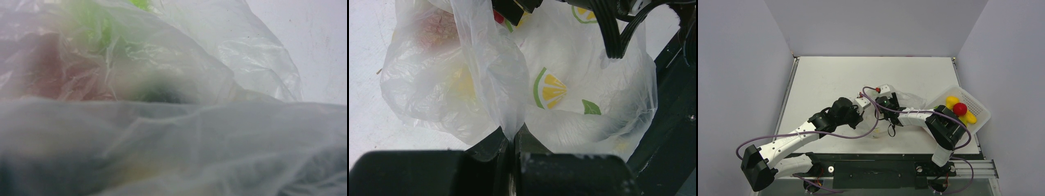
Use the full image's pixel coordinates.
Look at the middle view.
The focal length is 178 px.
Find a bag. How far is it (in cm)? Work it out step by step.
Location: (578, 57)
Opposite edges: (386, 58), (656, 87)
Span in pixels = √((656 − 386)² + (87 − 58)²) = 272 px
Real span ≈ 44.3 cm
Distance = focal length × real span ÷ span in pixels = 178 × 44.3 ÷ 272 = 29.0 cm
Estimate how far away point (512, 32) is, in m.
0.286
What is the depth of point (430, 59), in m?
0.275
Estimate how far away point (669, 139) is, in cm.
29.9
